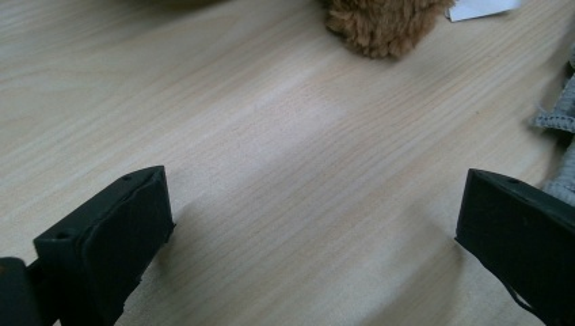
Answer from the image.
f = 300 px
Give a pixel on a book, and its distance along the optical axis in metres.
book not found
Where in the image can you see a brown paw?
(384,26)
